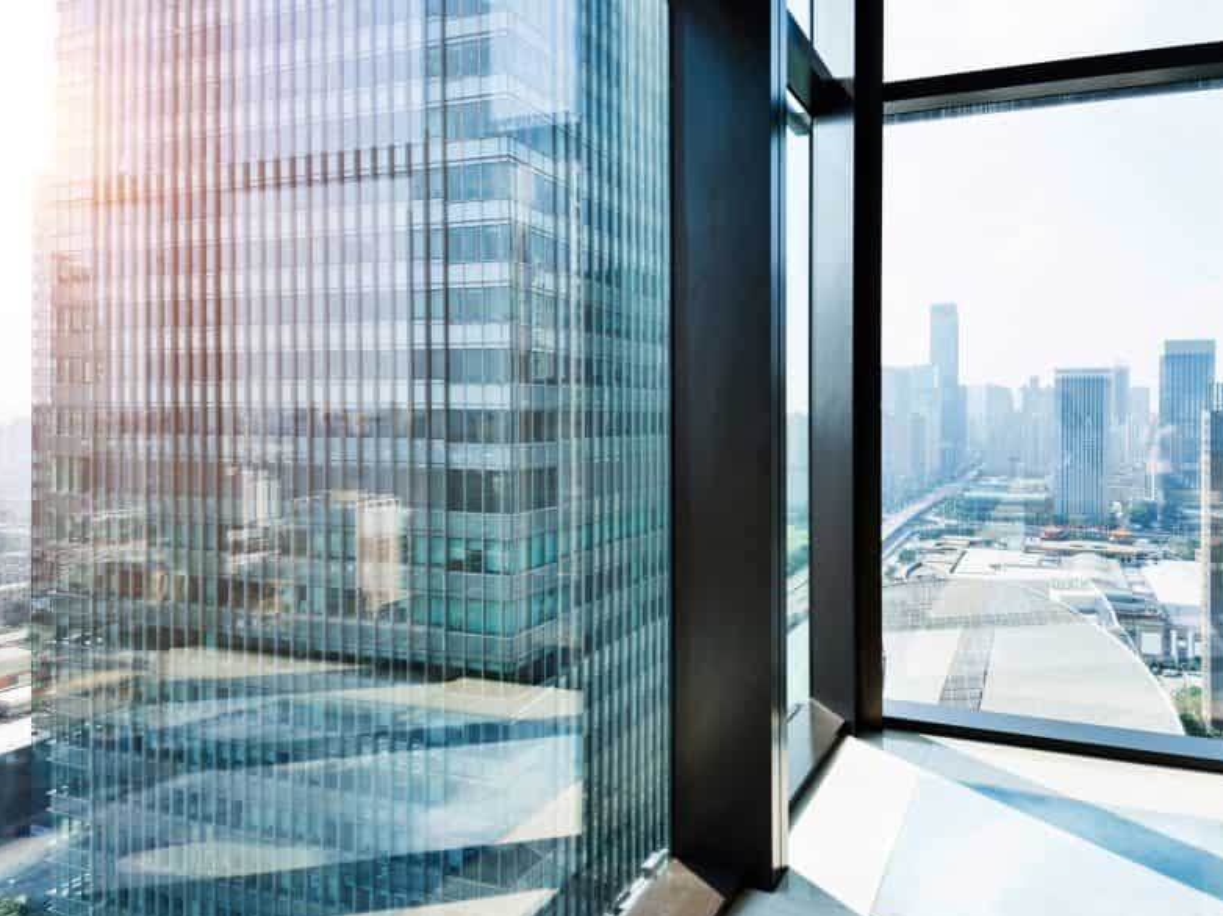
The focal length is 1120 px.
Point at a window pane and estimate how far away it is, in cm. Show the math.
Position in the image: (1068, 410)
Opposite edges: (1068, 108), (1068, 718)
Apparent span = 718 - 108 = 610 px
Physical span ≈ 260.0 cm
Distance = focal length × physical span / apparent span = 1120 × 260.0 / 610 = 477.4 cm
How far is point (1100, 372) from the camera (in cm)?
473.9
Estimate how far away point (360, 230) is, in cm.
206.1
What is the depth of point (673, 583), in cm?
344.3
